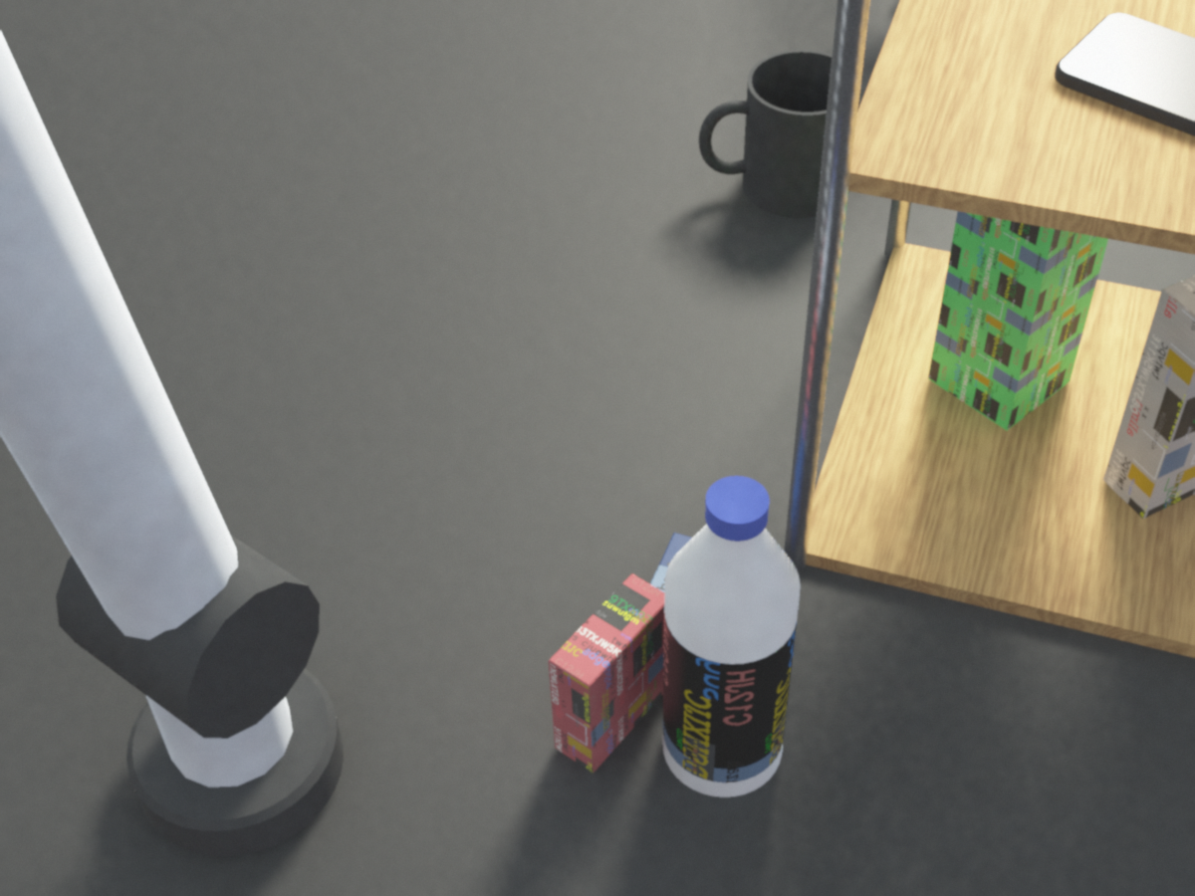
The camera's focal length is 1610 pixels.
Which is more close to camera, pixel <882, 561> or the mug at <779, 133>? pixel <882, 561>
From the camera, how far is the box at <608, 673>, in centimeters? 86
Let me know whether the bottle at <728, 645> is farther from the camera than 38 centimetres. Yep.
what's the real distance the bottle at <728, 645> to pixel <882, 561>
[centimeters] 23
What is the depth value of pixel <1026, 432>, in centimeters? 106
Which is nearer to us in this shot, pixel <44, 86> or pixel <1068, 795>? pixel <1068, 795>
Could you figure out which of pixel <439, 154> and pixel <990, 881> is farther away? pixel <439, 154>
Quick check: how far is the box at <608, 673> from the mug at <779, 133>, in centimeters? 50
